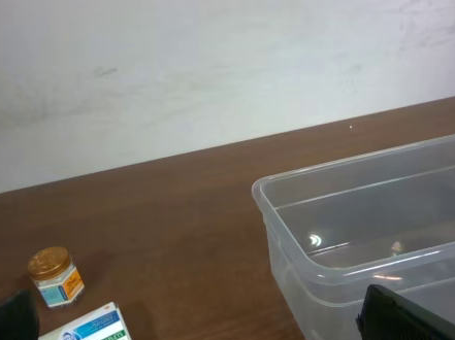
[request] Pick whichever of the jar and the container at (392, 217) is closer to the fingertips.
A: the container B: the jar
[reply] B: the jar
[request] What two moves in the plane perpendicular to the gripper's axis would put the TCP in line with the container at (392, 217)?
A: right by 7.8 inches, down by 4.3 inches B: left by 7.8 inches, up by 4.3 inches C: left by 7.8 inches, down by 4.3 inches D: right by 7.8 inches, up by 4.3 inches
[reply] A: right by 7.8 inches, down by 4.3 inches
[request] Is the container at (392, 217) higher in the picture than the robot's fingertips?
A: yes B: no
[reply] A: yes
